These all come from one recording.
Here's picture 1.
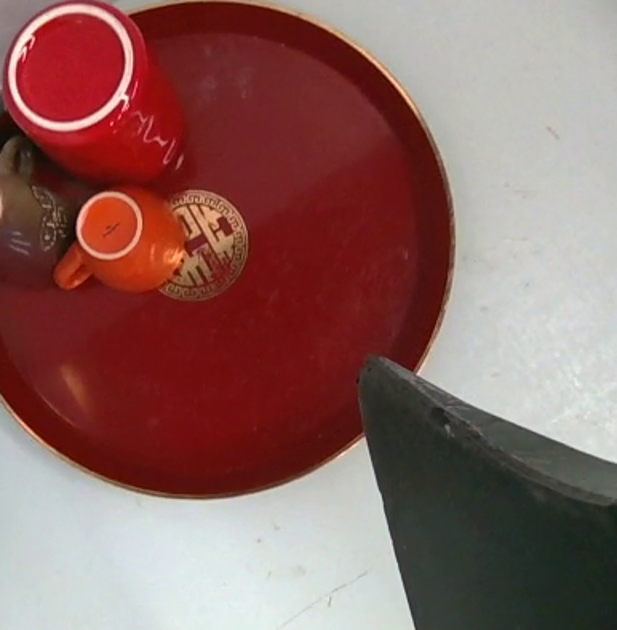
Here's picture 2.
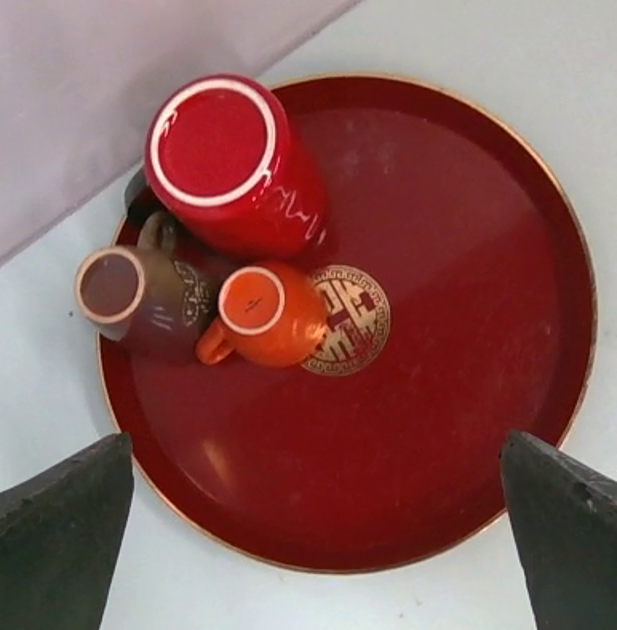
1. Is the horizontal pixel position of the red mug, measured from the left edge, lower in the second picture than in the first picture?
no
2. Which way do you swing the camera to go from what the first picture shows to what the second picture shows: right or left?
left
